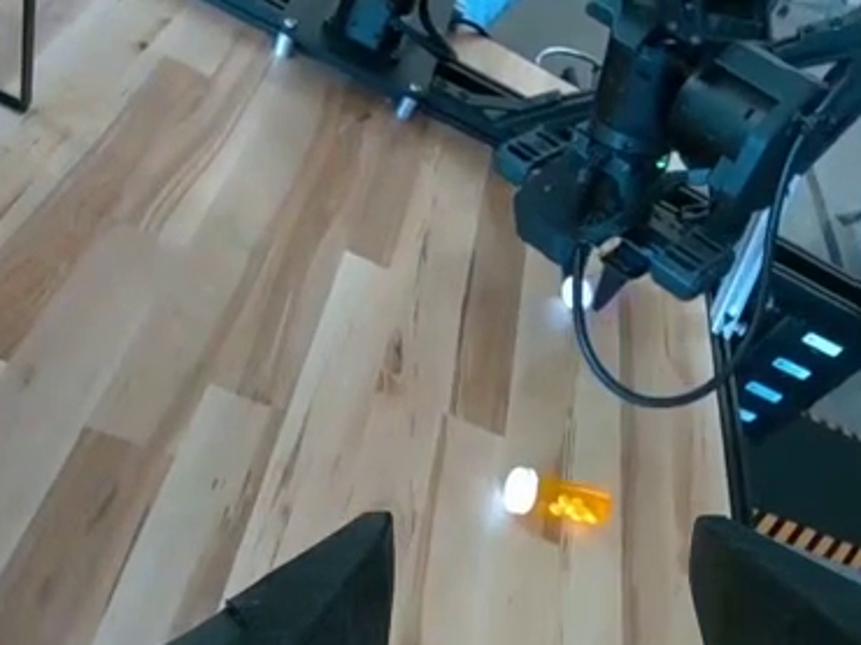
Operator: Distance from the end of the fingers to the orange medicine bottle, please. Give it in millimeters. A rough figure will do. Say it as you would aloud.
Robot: Three hundred sixty-four millimetres
